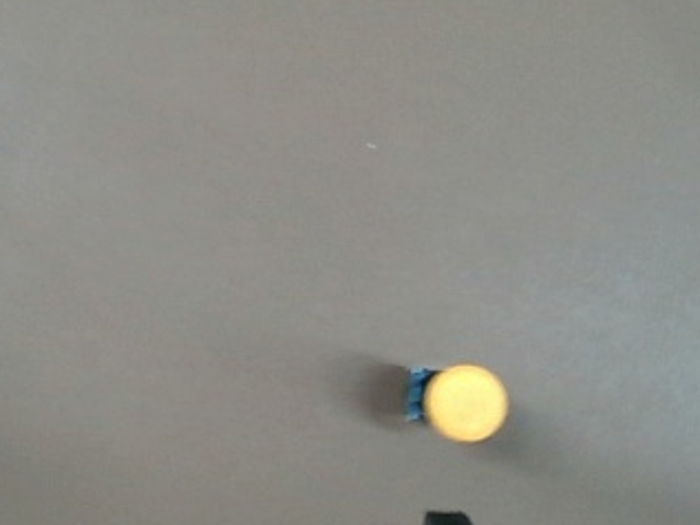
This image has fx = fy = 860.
Does the surface at (376,217) lie beyond 30 centimetres of the camera?

yes

How long would a straight line from the surface at (120,188) to the surface at (533,281) be?

~25.5 centimetres

What's the distance from my viewpoint to the surface at (188,133)?

The depth is 51.7 centimetres.

The surface at (120,188) closer than 39 centimetres to the lens?

no

How far back from the lens is the surface at (533,281)?

I'd estimate 53.1 centimetres.

Depth estimate for the surface at (255,60), please.

The camera is 52.4 centimetres from the surface at (255,60).

